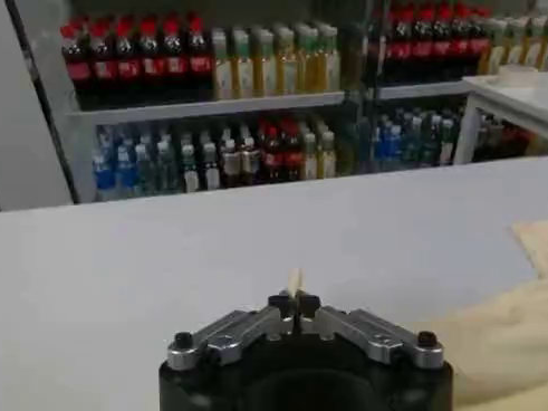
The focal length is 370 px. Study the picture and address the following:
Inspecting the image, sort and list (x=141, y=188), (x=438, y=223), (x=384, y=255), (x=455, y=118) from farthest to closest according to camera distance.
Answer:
(x=455, y=118) → (x=141, y=188) → (x=438, y=223) → (x=384, y=255)

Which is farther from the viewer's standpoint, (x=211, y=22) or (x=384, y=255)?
(x=211, y=22)

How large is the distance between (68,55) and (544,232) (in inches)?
47.68

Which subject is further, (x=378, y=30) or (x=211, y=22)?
(x=211, y=22)

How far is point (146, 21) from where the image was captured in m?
1.17

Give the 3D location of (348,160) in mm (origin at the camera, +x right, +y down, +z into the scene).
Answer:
(272, -163, 1343)

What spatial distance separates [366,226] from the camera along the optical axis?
1.451 feet

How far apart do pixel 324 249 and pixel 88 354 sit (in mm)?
244

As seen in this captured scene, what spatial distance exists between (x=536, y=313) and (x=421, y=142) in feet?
3.93

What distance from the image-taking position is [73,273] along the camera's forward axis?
37.9cm

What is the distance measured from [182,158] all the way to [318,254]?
0.99m

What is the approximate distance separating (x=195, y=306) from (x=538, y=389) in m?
0.27

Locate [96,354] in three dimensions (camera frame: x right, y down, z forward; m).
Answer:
(-0.143, 0.120, 0.292)

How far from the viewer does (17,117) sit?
5.374 feet

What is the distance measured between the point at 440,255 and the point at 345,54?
990 mm

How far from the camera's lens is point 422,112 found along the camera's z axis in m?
1.46

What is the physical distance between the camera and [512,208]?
47.0 centimetres

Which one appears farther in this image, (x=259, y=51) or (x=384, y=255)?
(x=259, y=51)

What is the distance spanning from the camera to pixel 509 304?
1.082ft

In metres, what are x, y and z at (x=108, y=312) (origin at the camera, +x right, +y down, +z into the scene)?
(-0.150, 0.097, 0.330)

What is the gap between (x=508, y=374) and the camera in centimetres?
26.9

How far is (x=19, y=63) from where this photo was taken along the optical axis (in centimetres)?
154.2

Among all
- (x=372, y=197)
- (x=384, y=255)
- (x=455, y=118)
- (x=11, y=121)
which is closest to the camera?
(x=384, y=255)
